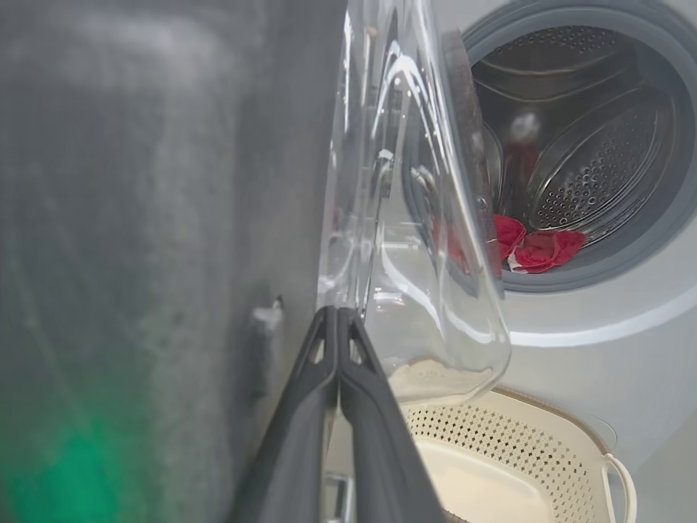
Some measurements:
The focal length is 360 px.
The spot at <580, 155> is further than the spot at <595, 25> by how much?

~33.8 cm

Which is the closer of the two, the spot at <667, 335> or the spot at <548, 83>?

the spot at <667, 335>

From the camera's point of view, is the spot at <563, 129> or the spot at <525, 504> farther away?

the spot at <563, 129>

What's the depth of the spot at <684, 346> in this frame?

~43.1 cm

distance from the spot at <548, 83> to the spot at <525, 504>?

~70.2 cm

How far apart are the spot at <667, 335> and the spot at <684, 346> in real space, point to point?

~2.6 cm

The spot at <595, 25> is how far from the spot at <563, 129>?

~36.5 cm

